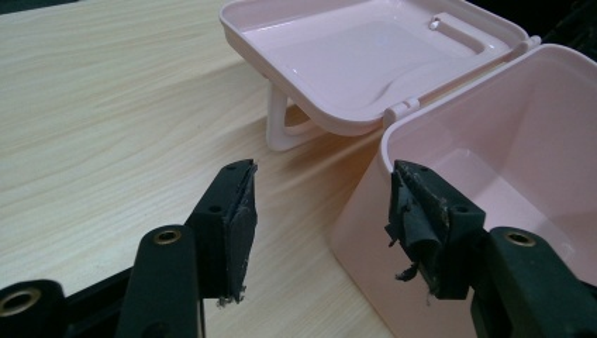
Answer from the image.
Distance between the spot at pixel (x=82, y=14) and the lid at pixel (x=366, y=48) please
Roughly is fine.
~0.34 meters
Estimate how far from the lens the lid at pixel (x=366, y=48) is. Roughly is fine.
~0.26 meters
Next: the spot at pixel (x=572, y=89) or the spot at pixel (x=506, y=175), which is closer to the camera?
The spot at pixel (x=572, y=89)
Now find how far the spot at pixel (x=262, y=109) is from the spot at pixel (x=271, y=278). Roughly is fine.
~0.17 meters
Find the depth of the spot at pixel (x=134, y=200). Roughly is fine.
~0.25 meters
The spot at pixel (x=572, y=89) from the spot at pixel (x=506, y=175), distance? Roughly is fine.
~0.10 meters
